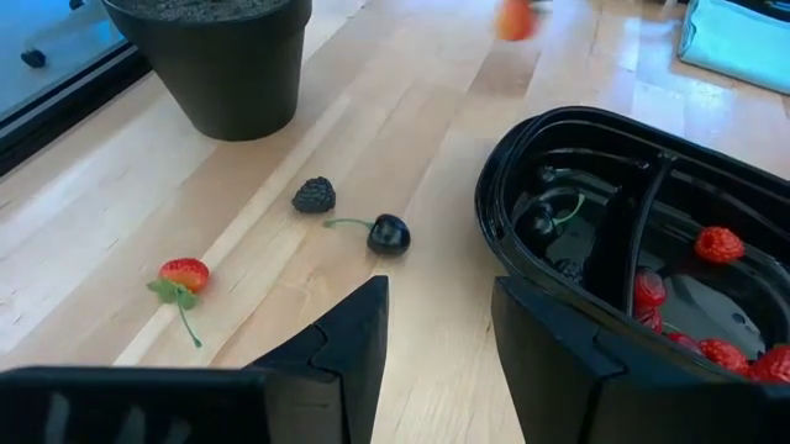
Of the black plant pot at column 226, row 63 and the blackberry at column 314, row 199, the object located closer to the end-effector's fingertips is the blackberry.
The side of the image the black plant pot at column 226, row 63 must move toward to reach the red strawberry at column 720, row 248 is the right.
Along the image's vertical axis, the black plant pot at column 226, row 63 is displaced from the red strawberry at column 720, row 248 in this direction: up.
